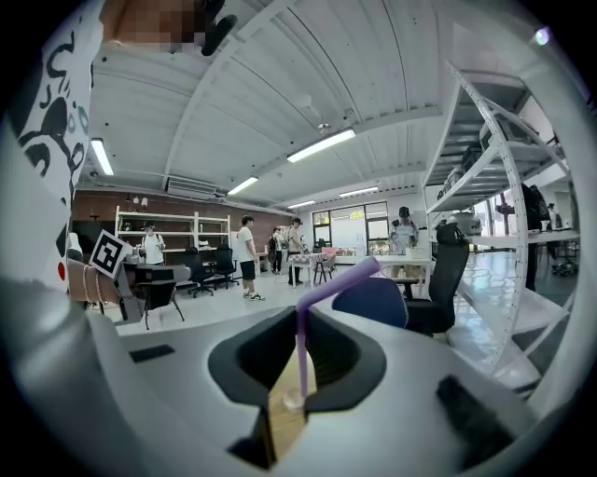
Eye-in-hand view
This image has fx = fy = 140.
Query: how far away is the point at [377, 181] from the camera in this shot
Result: 4.05 m from the camera.
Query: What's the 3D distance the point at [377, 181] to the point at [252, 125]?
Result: Close to 3.93 m.
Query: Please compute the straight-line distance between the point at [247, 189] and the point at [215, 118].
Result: Estimated: 2.87 m.
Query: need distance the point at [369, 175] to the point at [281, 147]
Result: Close to 2.59 m.
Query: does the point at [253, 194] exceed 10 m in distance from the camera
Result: No.
